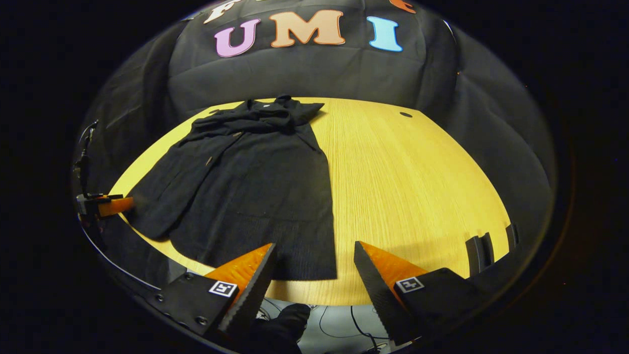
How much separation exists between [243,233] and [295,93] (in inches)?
32.62

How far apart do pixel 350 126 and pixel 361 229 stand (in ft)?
1.122

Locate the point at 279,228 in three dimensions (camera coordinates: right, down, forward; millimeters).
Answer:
(-40, 67, 179)

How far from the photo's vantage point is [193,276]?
60 mm

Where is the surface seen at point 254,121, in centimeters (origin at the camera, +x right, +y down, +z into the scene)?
(-14.4, -15.9, 36.6)

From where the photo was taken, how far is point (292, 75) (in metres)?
0.696

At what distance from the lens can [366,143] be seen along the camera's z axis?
348 millimetres

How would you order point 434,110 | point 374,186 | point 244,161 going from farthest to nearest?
point 434,110, point 244,161, point 374,186

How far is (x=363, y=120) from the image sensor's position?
482 mm

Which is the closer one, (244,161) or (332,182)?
(332,182)

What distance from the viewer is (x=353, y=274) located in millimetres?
136

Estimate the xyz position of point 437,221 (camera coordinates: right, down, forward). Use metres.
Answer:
(0.179, 0.067, 0.180)

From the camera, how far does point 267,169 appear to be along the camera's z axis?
26.4 cm

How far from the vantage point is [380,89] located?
68.9cm

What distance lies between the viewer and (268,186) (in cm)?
23.2

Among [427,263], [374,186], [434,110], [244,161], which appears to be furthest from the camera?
[434,110]

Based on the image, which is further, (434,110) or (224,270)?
(434,110)

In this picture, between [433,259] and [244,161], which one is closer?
[433,259]

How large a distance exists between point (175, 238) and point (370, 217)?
0.269 meters

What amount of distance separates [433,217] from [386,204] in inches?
3.14

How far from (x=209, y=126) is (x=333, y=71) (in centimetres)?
64.8

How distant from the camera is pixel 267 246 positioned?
134 millimetres

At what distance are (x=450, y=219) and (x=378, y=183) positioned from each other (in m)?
0.139
